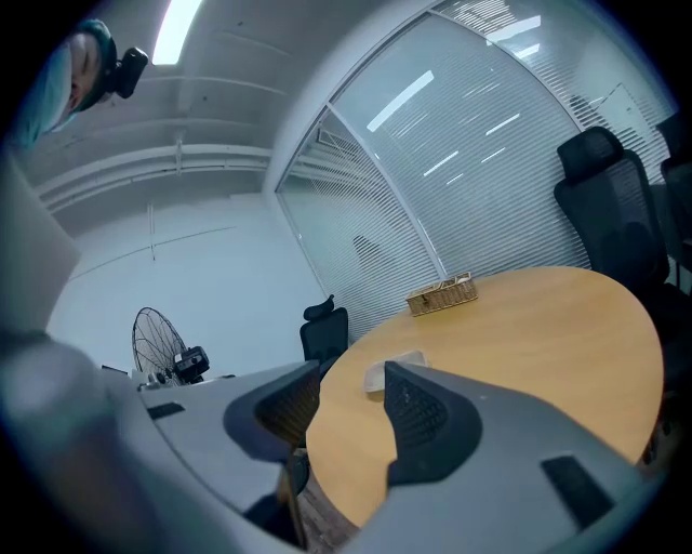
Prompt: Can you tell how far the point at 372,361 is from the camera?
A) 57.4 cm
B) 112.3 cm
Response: A

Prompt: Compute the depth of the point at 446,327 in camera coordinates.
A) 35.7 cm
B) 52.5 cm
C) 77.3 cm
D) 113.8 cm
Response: B

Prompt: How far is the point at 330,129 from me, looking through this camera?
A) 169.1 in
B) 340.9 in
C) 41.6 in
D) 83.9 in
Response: C

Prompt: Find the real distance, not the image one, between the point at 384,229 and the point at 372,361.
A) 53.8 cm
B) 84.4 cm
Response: B

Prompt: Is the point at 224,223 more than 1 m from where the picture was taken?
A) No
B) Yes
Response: B

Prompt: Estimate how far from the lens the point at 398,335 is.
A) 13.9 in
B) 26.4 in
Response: B

